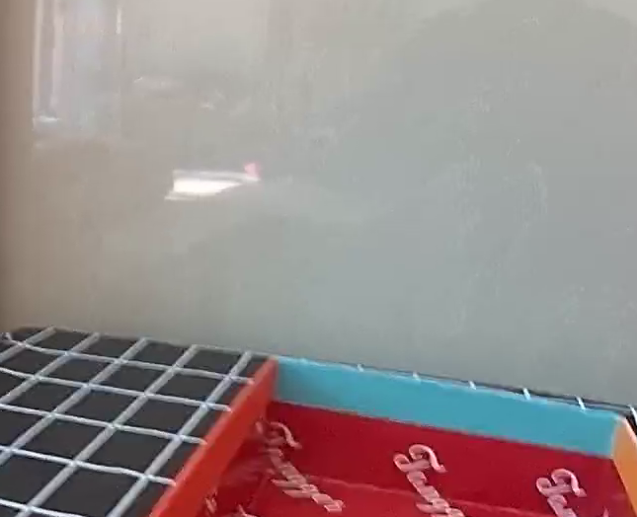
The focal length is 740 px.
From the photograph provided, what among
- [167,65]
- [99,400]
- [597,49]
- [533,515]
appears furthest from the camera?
[167,65]

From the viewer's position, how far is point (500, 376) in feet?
1.748

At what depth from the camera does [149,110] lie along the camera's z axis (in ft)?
1.797

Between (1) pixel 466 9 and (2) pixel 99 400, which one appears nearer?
(2) pixel 99 400

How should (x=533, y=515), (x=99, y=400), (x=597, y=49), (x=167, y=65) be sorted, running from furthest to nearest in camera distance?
1. (x=167, y=65)
2. (x=597, y=49)
3. (x=99, y=400)
4. (x=533, y=515)

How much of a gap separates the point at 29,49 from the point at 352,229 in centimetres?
29.8

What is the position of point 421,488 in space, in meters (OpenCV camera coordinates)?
(0.049, 0.106, 0.330)

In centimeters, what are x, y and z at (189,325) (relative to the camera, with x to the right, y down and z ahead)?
(-10.0, 5.1, 56.9)

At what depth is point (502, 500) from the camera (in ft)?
1.064

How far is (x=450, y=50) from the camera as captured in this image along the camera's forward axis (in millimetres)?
505

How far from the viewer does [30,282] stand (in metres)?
0.587

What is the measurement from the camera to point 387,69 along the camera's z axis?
20.25 inches

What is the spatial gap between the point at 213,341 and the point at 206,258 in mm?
66

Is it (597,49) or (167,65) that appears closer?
(597,49)

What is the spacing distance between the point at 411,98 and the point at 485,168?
71 millimetres

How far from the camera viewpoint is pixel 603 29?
48.2cm

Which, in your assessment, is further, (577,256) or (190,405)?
(577,256)

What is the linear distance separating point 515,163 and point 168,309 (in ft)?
0.929

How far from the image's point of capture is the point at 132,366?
0.468 m

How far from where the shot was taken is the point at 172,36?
1.755 ft

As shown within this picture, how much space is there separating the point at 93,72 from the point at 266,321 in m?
0.239

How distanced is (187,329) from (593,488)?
0.348 meters

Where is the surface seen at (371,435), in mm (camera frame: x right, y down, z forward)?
(25, 81, 331)
